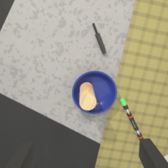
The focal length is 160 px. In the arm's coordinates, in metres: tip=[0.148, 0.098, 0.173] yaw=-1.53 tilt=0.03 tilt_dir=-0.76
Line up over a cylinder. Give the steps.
Cylinder: pixel (87, 96)
Where the gripper would land: (84, 101)
Gap right in the image: about 0.003 m
Gap up in the image: about 0.007 m
Image right, in the arm's axes = (cos(yaw), sin(yaw)) = (cos(-1.53), sin(-1.53)) = (0.041, -0.999)
Image up, in the arm's axes = (-sin(yaw), cos(yaw)) = (0.999, 0.041)
Move = gap right * image right + gap up * image up = 0.003 * (0.041, -0.999) + 0.007 * (0.999, 0.041) = (0.007, -0.003) m
Target = tip + move = (0.148, 0.098) + (0.007, -0.003) = (0.155, 0.095) m
Distance to move = sqrt(0.007^2 + (-0.003)^2) = 0.008 m
Lined up to begin with (within 0.02 m)? 0.008 < 0.02, so yes
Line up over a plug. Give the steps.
Plug: pixel (99, 40)
Where the gripper would land: (84, 101)
Gap right in the image: about 0.028 m
Gap up in the image: about 0.083 m
Image right, in the arm's axes = (cos(yaw), sin(yaw)) = (cos(-1.53), sin(-1.53)) = (0.041, -0.999)
Image up, in the arm's axes = (-sin(yaw), cos(yaw)) = (0.999, 0.041)
Move = gap right * image right + gap up * image up = 0.028 * (0.041, -0.999) + 0.083 * (0.999, 0.041) = (0.084, -0.025) m
Target = tip + move = (0.148, 0.098) + (0.084, -0.025) = (0.232, 0.073) m
Distance to move = sqrt(0.084^2 + (-0.025)^2) = 0.088 m
Lined up to begin with (within 0.02 m)? 0.088 >= 0.02, so no
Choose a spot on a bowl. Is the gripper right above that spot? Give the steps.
Bowl: pixel (101, 90)
Where the gripper would land: (84, 101)
Gap right in the image: about 0.032 m
Gap up in the image: about -0.006 m (as if seen from straight overhead; perspective puts the point's pixel above the landing spot)
Image right, in the arm's axes = (cos(yaw), sin(yaw)) = (cos(-1.53), sin(-1.53)) = (0.041, -0.999)
Image up, in the arm's axes = (-sin(yaw), cos(yaw)) = (0.999, 0.041)
Move = gap right * image right + gap up * image up = 0.032 * (0.041, -0.999) + (-0.006) * (0.999, 0.041) = (-0.005, -0.032) m
Target = tip + move = (0.148, 0.098) + (-0.005, -0.032) = (0.143, 0.066) m
Distance to move = sqrt((-0.005)^2 + (-0.032)^2) = 0.032 m
Lined up (within 0.02 m)? 0.032 >= 0.02, so no
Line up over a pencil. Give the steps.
Pencil: pixel (131, 118)
Where the gripper would land: (84, 101)
Gap right in the image: about 0.089 m
Gap up in the image: about -0.062 m
Image right, in the arm's axes = (cos(yaw), sin(yaw)) = (cos(-1.53), sin(-1.53)) = (0.041, -0.999)
Image up, in the arm's axes = (-sin(yaw), cos(yaw)) = (0.999, 0.041)
Move = gap right * image right + gap up * image up = 0.089 * (0.041, -0.999) + (-0.062) * (0.999, 0.041) = (-0.058, -0.091) m
Target = tip + move = (0.148, 0.098) + (-0.058, -0.091) = (0.090, 0.007) m
Distance to move = sqrt((-0.058)^2 + (-0.091)^2) = 0.108 m
Lined up to begin with (within 0.02 m)? 0.108 >= 0.02, so no
